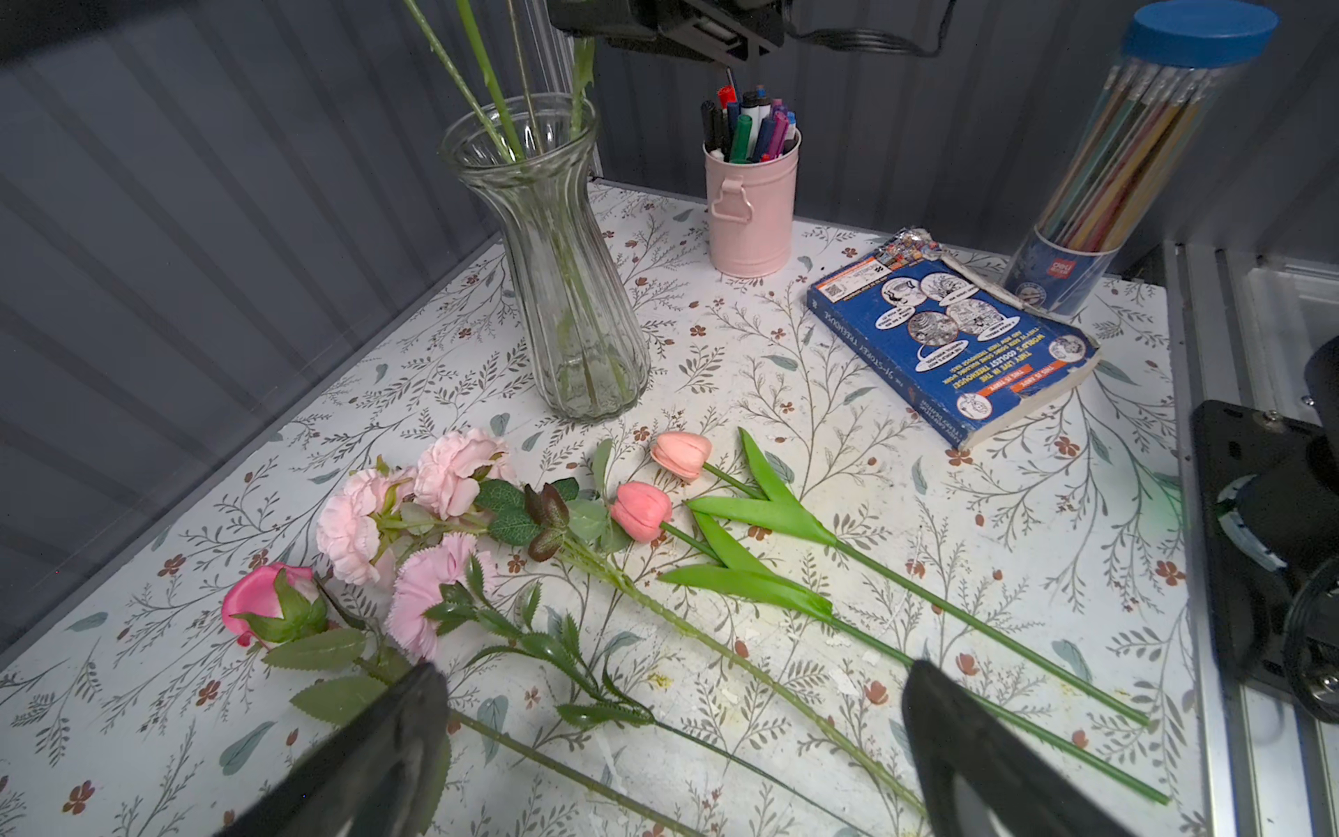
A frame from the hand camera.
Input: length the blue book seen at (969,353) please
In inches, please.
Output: close to 7.7 in
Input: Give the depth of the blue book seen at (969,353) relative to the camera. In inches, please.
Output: Roughly 14.9 in from the viewpoint.
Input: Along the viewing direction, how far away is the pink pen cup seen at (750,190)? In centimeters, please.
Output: The pink pen cup seen at (750,190) sits about 43.7 cm away.
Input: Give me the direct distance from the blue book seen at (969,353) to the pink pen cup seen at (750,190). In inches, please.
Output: Roughly 9.1 in.
